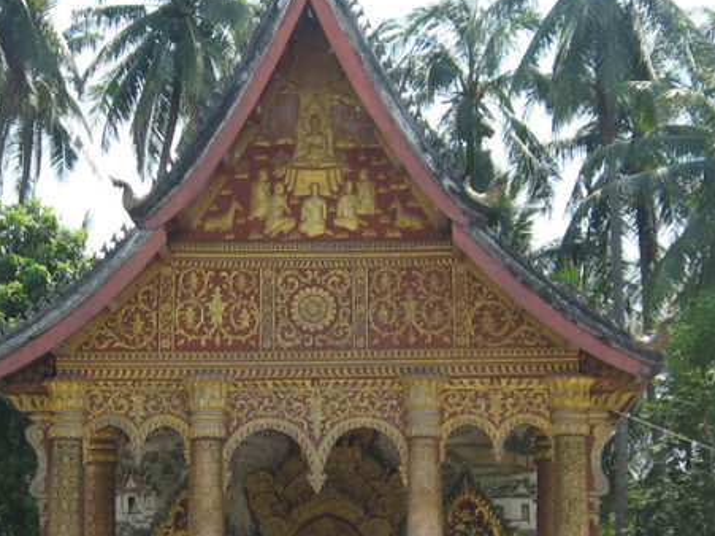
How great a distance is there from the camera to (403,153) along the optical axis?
1682 cm

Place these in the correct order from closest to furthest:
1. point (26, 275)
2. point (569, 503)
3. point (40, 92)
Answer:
1. point (569, 503)
2. point (26, 275)
3. point (40, 92)

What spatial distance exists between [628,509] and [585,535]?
14945mm

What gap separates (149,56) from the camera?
35.2 meters

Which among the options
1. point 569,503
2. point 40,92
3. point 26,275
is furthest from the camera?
point 40,92

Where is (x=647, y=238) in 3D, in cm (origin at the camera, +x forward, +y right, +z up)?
(3735, 713, 71)

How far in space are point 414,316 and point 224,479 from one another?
2.85 meters

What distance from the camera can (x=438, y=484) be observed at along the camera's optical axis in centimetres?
1663

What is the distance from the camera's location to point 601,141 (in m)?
34.2

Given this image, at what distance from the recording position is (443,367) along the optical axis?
1698 centimetres

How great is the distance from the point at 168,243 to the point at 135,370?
1.50 metres

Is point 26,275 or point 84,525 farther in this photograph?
point 26,275

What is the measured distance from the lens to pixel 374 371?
17.0 meters

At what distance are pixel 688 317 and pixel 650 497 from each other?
4070 millimetres

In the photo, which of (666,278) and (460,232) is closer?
(460,232)

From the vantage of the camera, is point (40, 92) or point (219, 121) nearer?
point (219, 121)

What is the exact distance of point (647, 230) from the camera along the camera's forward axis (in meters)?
37.4

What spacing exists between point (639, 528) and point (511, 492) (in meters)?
10.3

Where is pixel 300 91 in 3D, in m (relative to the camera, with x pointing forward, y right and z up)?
(17.78, -0.67, 2.07)

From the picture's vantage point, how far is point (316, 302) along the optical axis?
679 inches

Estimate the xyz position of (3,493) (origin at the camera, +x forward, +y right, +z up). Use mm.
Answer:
(24133, -5770, -3680)

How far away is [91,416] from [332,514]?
439cm

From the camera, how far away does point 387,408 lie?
16.9 metres
